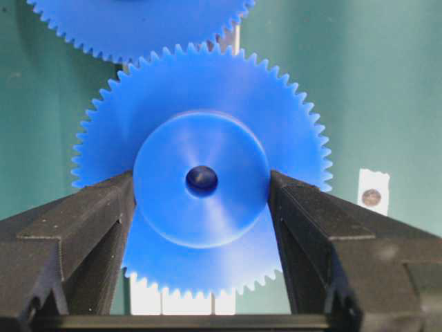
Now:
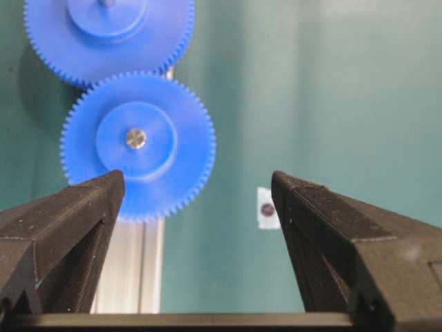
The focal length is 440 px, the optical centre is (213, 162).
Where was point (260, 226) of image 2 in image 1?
hidden
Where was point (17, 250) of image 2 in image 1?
on the gripper
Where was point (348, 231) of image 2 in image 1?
on the gripper
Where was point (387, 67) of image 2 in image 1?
out of view
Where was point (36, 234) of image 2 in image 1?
on the gripper
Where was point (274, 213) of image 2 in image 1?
[382, 202]
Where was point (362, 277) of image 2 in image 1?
on the gripper
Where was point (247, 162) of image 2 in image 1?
[347, 134]
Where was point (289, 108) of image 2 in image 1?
[411, 49]
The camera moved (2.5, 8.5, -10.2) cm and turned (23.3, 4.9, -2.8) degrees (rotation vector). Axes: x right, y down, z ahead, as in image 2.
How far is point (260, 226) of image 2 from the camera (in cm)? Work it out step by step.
Same point in image 1: hidden, so can't triangulate
Depth ≈ 32.0 cm
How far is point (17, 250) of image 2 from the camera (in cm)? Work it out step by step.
Same point in image 1: it moves with the camera, so can't triangulate
Depth ≈ 9.3 cm
